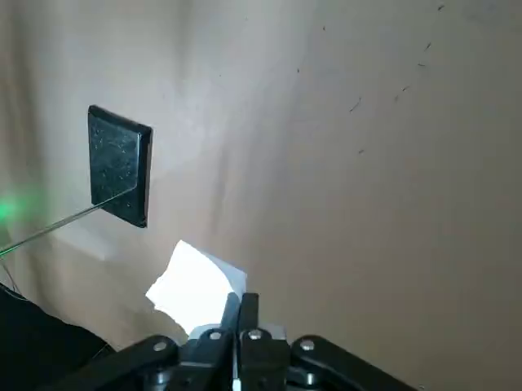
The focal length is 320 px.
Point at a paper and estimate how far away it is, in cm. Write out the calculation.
Pixel: (196, 283)
Edge pixels: (176, 322), (216, 258)
Size in the image = √((216 − 176)² + (322 − 258)²) = 75 px
Actual size ≈ 4.2 cm
Distance = focal length × actual size / size in the image = 320 × 4.2 / 75 = 17.9 cm
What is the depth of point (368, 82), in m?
0.378
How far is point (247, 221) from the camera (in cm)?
52.5
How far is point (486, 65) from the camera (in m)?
0.328
